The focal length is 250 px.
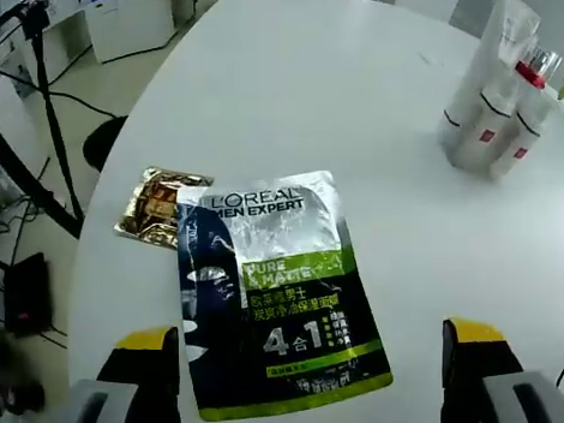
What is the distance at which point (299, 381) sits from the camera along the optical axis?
0.391 ft

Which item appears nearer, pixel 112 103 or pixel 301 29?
pixel 301 29

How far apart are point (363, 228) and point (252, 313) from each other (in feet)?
0.310

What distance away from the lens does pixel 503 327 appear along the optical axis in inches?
5.08

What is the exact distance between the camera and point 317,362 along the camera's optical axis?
0.408ft

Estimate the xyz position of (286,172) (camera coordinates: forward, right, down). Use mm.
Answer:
(195, 3, -30)

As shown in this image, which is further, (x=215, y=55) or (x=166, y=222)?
(x=215, y=55)

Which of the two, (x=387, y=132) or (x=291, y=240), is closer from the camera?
(x=291, y=240)

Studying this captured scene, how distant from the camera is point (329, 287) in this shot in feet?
0.481

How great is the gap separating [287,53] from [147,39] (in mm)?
2410

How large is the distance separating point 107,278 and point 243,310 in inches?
4.07

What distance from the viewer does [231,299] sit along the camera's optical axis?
142 mm

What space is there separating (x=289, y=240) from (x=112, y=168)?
0.575 ft

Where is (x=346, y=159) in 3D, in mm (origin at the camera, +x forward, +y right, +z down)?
(206, 54, -44)

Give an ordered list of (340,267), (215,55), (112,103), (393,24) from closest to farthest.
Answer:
(340,267)
(215,55)
(393,24)
(112,103)

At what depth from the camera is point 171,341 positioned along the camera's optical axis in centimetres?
8.7

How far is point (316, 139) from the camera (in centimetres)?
21.5

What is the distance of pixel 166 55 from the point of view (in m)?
1.768

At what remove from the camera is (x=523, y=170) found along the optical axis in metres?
0.226

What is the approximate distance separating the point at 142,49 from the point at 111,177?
256.4 centimetres

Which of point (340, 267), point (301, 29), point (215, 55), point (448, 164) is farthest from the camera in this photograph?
point (301, 29)

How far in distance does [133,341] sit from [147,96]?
273 millimetres

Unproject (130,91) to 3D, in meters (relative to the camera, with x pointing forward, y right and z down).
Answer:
(1.490, -1.152, -0.873)
